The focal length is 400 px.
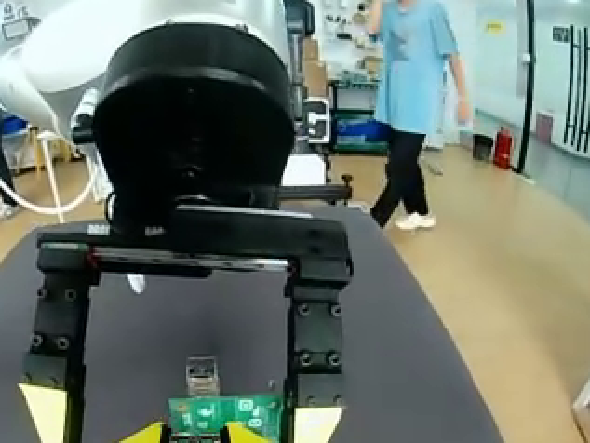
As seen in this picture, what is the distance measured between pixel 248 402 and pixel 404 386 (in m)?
0.245

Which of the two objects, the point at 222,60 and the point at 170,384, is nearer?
the point at 222,60

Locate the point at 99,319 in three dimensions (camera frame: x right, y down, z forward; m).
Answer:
(-0.243, 0.119, 0.437)

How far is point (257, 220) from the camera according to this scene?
0.505 ft

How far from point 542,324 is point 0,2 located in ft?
17.337

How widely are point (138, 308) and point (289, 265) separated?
1.225 ft

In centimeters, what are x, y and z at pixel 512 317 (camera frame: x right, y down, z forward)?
(105.6, 39.4, 162.4)

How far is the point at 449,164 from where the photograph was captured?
3.701 metres

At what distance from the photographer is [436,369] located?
15.23 inches

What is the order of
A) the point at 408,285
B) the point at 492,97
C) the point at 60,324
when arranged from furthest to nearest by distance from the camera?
1. the point at 492,97
2. the point at 408,285
3. the point at 60,324

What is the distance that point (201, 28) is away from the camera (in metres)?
0.112

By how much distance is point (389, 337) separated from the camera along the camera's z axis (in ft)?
1.419

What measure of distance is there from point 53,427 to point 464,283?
201.0cm

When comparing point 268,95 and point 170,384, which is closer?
point 268,95

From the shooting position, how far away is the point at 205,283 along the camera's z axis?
0.518 m

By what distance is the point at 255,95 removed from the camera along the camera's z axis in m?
0.113

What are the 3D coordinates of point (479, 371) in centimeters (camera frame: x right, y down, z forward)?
(74.2, 53.2, 132.8)

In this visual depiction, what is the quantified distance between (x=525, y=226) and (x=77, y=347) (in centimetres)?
302.4

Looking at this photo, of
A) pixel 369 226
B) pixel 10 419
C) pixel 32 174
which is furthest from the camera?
pixel 32 174

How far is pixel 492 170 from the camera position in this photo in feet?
12.189

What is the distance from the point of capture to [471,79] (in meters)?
4.174

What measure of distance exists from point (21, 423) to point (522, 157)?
15.057 feet

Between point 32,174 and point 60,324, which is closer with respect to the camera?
point 60,324
